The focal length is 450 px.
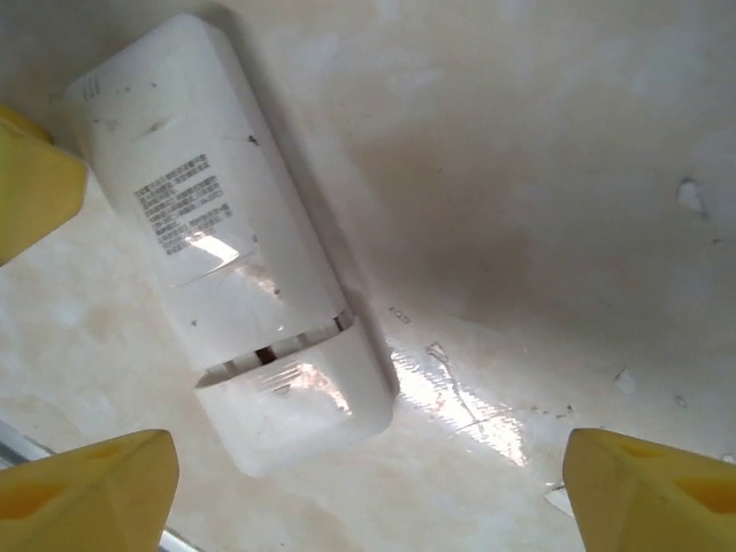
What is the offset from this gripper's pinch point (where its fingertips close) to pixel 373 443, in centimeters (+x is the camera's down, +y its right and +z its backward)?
(1.9, 0.1, -5.8)

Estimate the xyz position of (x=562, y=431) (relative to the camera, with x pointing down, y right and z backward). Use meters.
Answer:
(0.046, 0.060, -0.138)

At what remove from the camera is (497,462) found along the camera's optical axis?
0.473 ft

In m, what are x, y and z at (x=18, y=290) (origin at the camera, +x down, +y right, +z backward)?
(0.004, -0.131, -0.167)

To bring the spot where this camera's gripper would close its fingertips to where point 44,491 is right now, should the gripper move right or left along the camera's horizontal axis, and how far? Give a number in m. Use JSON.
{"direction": "left", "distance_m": 0.052}

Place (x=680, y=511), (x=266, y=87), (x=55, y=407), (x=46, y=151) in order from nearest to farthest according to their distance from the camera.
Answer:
(x=680, y=511) → (x=46, y=151) → (x=266, y=87) → (x=55, y=407)

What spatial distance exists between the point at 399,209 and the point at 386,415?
63 mm

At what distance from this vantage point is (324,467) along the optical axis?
0.157 metres

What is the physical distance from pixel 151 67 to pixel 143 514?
111mm

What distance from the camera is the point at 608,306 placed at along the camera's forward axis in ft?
0.420

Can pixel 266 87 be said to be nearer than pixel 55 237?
Yes

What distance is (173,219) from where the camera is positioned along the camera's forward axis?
5.08 inches

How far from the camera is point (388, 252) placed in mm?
137

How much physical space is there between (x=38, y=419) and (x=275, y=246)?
135 mm

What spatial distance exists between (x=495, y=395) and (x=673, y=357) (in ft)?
0.167

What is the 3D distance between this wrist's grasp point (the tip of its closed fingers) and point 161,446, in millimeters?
41

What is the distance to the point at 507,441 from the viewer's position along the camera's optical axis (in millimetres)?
142

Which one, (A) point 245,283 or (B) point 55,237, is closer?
(A) point 245,283

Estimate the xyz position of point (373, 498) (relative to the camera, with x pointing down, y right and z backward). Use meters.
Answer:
(0.075, 0.002, -0.156)

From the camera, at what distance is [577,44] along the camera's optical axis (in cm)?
11.6

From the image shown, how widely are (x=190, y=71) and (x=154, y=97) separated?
13 millimetres

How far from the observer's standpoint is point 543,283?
0.130 m

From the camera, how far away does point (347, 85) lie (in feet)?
0.425

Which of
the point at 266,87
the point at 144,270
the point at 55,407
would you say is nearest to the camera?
the point at 266,87

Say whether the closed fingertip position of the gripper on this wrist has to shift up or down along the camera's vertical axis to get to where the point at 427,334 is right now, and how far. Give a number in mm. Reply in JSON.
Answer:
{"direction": "up", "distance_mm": 19}

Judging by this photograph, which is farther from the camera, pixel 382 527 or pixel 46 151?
pixel 382 527

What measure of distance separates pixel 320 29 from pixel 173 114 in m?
0.048
